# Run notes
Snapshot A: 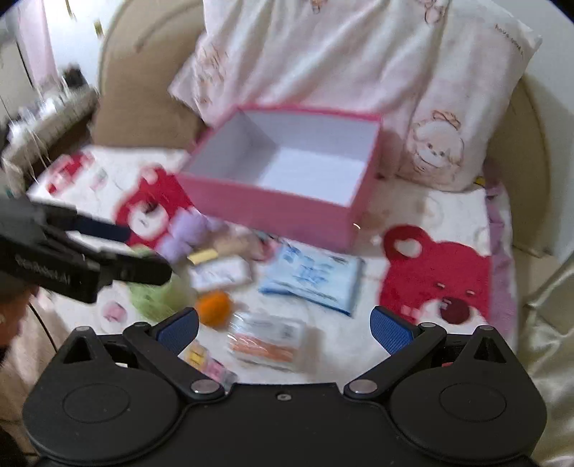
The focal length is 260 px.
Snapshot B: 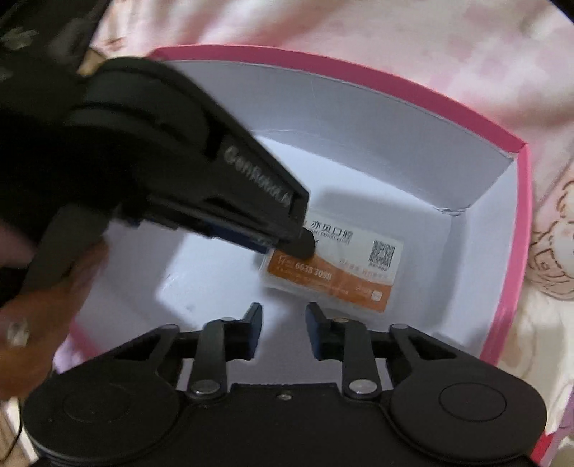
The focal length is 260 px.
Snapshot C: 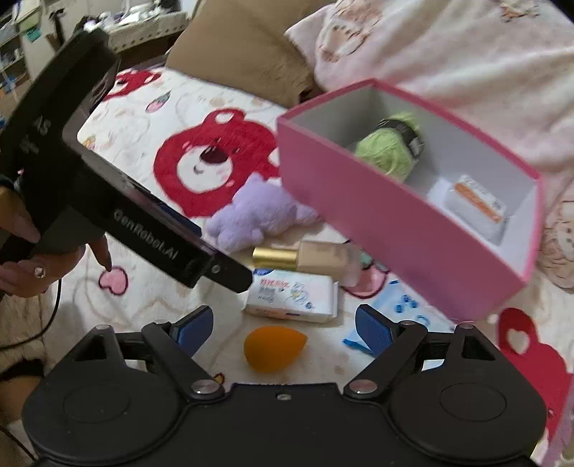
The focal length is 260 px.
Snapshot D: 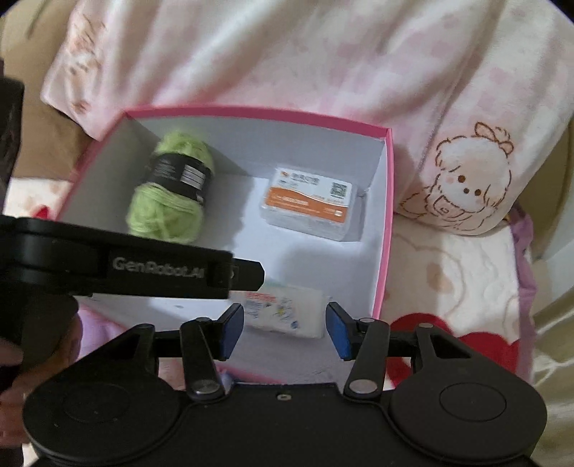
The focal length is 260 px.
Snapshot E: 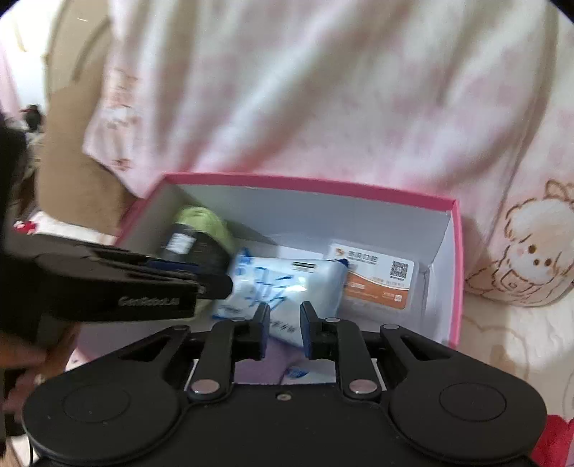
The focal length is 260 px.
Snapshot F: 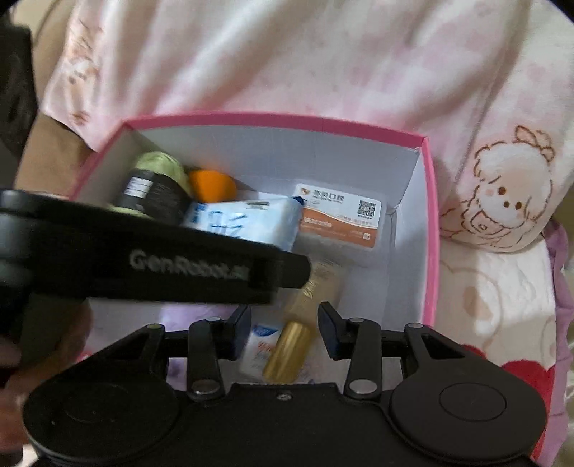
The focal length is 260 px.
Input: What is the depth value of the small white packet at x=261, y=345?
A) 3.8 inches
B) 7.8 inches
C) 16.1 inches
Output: B
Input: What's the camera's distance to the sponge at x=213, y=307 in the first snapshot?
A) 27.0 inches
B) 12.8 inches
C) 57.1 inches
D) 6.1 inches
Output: B
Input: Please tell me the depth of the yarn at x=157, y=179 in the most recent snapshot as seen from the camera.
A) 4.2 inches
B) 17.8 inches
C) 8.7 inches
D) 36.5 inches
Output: C
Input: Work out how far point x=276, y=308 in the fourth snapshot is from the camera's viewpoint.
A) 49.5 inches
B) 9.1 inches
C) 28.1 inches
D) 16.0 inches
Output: B
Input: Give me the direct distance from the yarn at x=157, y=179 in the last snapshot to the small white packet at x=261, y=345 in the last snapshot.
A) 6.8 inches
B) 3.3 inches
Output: A
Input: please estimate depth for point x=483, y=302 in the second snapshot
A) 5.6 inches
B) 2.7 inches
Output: A
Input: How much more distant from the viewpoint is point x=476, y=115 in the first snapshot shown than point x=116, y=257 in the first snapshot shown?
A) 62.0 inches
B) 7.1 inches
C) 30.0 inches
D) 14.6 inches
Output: B
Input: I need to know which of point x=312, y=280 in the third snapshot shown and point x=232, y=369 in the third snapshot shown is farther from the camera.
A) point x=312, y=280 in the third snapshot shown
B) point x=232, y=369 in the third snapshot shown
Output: A
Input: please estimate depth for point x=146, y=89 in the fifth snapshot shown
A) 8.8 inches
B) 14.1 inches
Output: A
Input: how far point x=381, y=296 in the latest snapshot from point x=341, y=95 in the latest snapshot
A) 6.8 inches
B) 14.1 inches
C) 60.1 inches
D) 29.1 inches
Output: A
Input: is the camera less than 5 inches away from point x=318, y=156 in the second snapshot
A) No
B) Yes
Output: A
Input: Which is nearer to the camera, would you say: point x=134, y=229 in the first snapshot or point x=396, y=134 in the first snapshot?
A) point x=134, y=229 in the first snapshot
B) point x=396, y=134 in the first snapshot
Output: B
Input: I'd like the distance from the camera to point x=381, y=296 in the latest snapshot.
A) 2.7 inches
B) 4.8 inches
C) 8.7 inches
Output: C
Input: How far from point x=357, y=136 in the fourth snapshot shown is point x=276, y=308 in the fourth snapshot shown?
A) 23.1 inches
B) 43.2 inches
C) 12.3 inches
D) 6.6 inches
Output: D
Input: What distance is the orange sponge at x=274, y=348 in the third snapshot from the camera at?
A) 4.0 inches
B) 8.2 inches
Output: B
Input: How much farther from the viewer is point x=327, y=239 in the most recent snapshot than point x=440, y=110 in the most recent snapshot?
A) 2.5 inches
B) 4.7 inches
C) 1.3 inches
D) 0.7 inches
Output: A
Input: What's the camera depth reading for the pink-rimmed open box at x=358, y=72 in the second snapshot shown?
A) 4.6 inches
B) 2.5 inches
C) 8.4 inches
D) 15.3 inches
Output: A
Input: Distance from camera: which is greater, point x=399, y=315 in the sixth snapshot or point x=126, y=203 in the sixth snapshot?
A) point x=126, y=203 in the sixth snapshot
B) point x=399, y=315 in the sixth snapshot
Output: A
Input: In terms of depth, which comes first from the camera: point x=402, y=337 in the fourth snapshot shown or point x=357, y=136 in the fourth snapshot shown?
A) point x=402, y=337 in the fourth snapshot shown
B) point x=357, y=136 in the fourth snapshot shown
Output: A
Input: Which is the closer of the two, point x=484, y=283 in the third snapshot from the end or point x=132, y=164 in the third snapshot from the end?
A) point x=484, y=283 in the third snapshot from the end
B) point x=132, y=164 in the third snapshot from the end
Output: A
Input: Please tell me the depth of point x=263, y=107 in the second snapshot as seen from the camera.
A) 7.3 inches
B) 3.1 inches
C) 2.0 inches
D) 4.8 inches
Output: A
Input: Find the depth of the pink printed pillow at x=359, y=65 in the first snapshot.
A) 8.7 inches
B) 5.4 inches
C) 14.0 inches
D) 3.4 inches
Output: C
